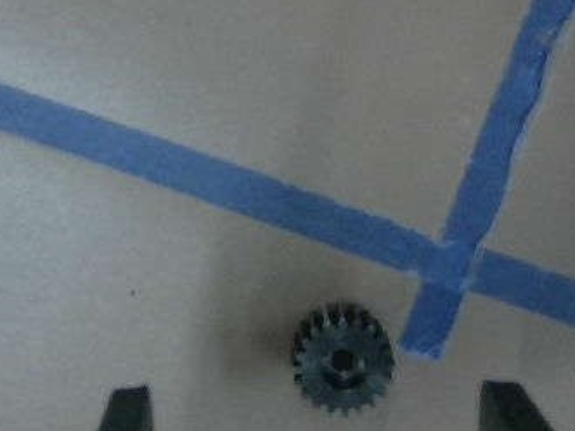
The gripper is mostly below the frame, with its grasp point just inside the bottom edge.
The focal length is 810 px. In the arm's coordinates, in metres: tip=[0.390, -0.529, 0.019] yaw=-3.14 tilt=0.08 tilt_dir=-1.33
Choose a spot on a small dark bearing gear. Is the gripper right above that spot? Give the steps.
Small dark bearing gear: pixel (342, 345)
Spot straight below the gripper: (310, 394)
Error right in the picture ≈ 0.007 m
Error up in the picture ≈ 0.010 m
Picture right, in the arm's axes = (cos(yaw), sin(yaw)) = (cos(-3.14), sin(-3.14)) = (-1.000, -0.002)
Picture up, in the arm's axes = (-sin(yaw), cos(yaw)) = (0.002, -1.000)
Move = error right * picture right + error up * picture up = 0.007 * (-1.000, -0.002) + 0.010 * (0.002, -1.000) = (-0.007, -0.010) m
Target = tip + move = (0.390, -0.529) + (-0.007, -0.010) = (0.383, -0.539) m
Length of the move = sqrt((-0.007)^2 + (-0.010)^2) = 0.012 m
Lined up (within 0.02 m)? 0.012 < 0.02, so yes
